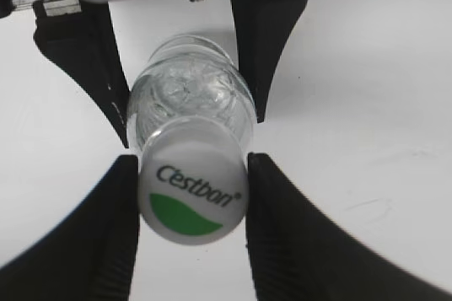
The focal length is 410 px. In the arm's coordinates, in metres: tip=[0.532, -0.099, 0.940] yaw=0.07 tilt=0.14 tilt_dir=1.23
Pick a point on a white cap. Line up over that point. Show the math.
White cap: at (191, 194)
Spot straight below the gripper: (193, 188)
Gap right in the image ~ -0.002 m
Gap up in the image ~ 0.005 m
Image right, in the arm's axes = (cos(yaw), sin(yaw)) = (cos(0.07), sin(0.07)) = (0.998, 0.070)
Image up, in the arm's axes = (-sin(yaw), cos(yaw)) = (-0.070, 0.998)
Move = gap right * image right + gap up * image up = -0.002 * (0.998, 0.070) + 0.005 * (-0.070, 0.998) = (-0.002, 0.005) m
Target = tip + move = (0.532, -0.099) + (-0.002, 0.005) = (0.530, -0.094) m
Distance to move = sqrt((-0.002)**2 + 0.005**2) = 0.005 m
Lined up before the move (within 0.02 m)? 0.005 < 0.02, so yes
